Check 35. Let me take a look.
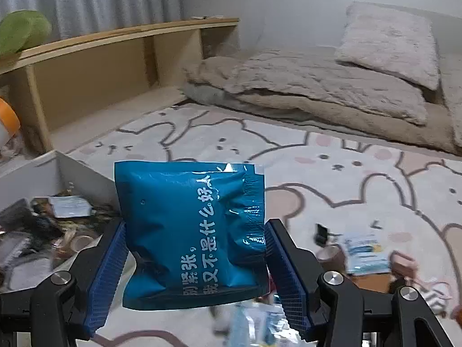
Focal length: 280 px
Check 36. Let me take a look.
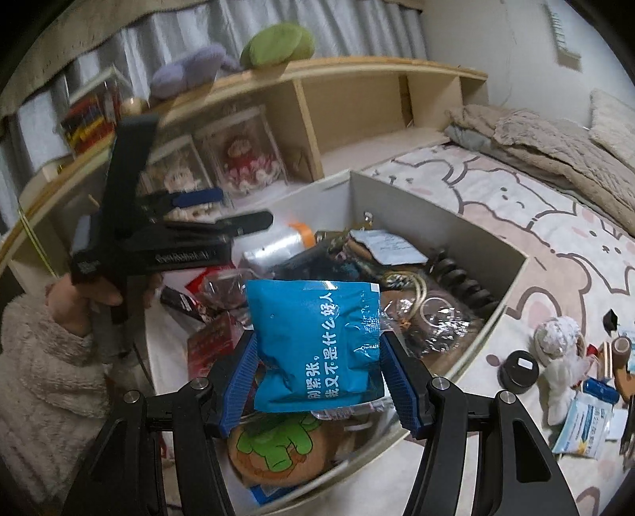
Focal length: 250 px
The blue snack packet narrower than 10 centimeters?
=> Yes
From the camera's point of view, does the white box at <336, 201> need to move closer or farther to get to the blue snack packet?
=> Closer
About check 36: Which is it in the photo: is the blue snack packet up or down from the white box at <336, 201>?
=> Down
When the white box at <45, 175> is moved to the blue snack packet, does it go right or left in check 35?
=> Right
